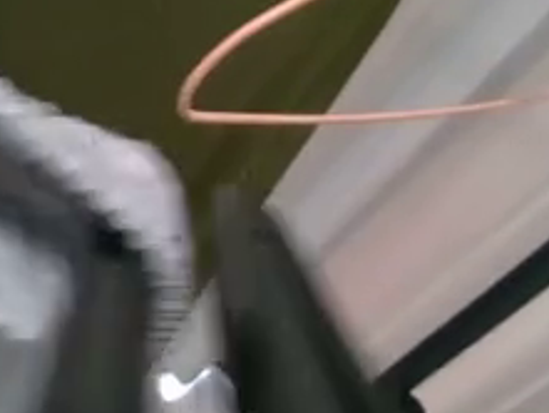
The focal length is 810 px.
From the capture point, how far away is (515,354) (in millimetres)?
1396

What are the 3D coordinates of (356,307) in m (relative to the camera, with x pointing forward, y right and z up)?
(1.399, 0.131, -0.169)

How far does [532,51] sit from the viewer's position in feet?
3.777

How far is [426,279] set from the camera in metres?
1.356

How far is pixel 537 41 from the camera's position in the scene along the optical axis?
3.756ft

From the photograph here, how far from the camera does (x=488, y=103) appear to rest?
1.223 metres

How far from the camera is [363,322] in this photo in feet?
4.626

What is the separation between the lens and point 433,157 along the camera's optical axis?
1.254 metres

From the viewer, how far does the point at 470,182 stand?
4.142 feet

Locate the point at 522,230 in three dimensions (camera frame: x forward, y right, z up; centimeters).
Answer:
(128.4, 35.9, -3.7)

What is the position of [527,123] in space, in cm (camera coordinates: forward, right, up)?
(120.4, 34.1, 11.4)

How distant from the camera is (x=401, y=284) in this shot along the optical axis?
1.368 meters
